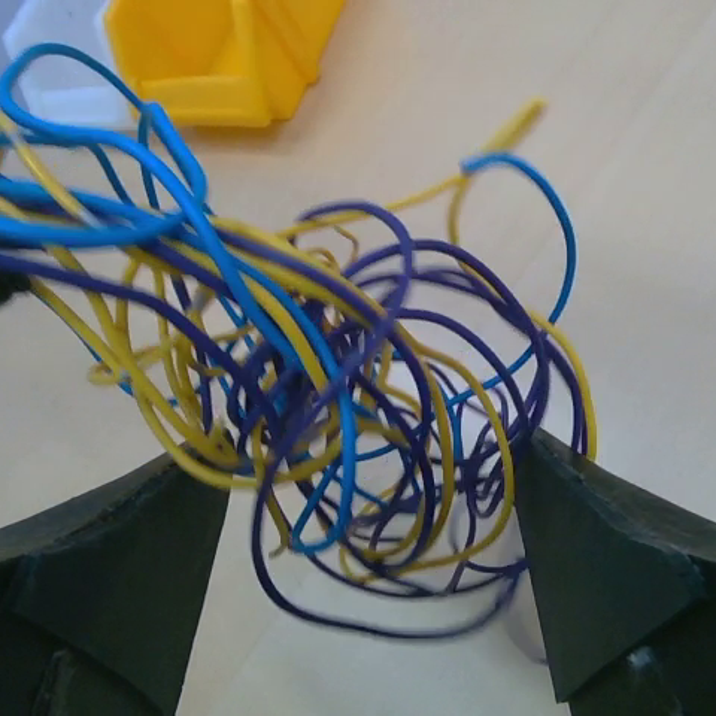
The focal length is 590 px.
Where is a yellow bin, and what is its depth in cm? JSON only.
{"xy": [227, 63], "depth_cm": 42.3}
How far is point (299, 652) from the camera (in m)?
0.246
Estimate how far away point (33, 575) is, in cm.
6.7
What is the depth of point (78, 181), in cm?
46.6
